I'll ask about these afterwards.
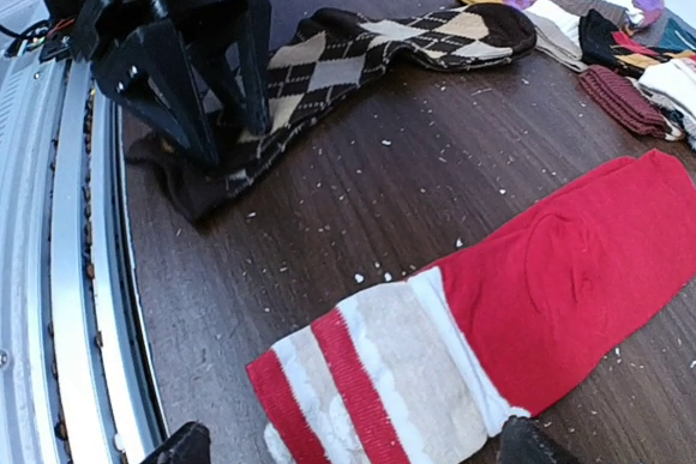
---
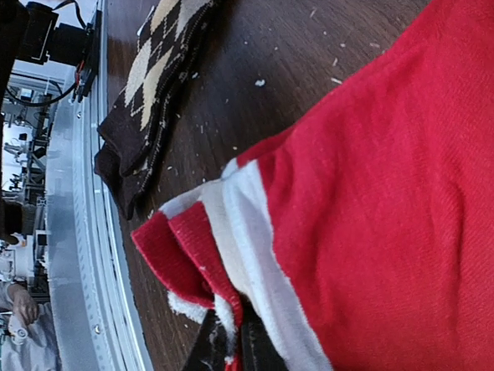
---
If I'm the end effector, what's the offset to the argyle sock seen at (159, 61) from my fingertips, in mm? 44mm left, 82mm up and 108mm forward in the hand's frame.
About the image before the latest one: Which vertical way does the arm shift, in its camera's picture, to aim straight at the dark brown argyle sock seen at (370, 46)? It has to go up to point at the dark brown argyle sock seen at (370, 46).
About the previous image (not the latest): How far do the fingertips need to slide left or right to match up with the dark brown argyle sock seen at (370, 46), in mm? 12mm right.
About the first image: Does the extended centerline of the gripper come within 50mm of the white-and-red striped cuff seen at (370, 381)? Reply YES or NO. YES
